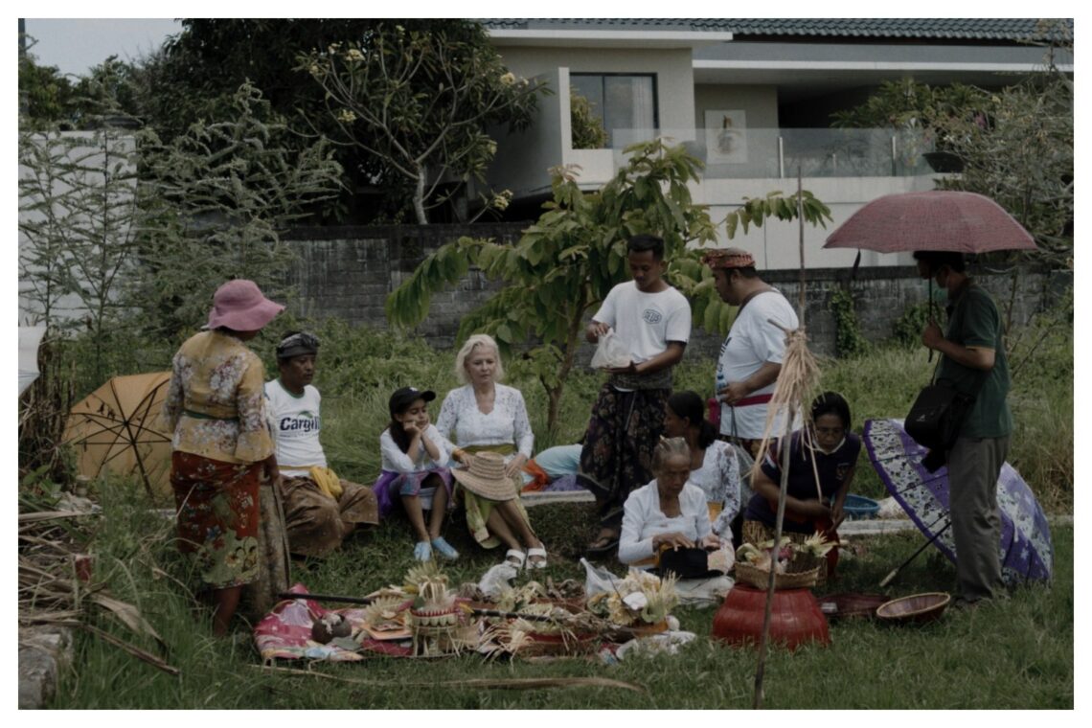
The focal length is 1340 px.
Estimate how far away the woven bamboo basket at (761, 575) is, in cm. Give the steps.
Endpoints: (734, 575), (817, 581)
Actual size ≈ 39.9 cm
Apparent size = sqrt((817 - 734)^2 + (581 - 575)^2) = 83 px
Depth = focal length * actual size / apparent size = 1340 * 39.9 / 83 = 644.2 cm
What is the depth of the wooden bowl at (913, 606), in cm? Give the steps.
Endpoints: (874, 611), (949, 603)
Actual size ≈ 38.2 cm
Apparent size = sqrt((949 - 874)^2 + (611 - 603)^2) = 75 px
Depth = focal length * actual size / apparent size = 1340 * 38.2 / 75 = 682.5 cm
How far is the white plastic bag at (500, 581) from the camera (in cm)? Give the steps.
Endpoints: (480, 593), (515, 567)
Actual size ≈ 25.3 cm
Apparent size = sqrt((515 - 480)^2 + (593 - 567)^2) = 44 px
Depth = focal length * actual size / apparent size = 1340 * 25.3 / 44 = 770.5 cm
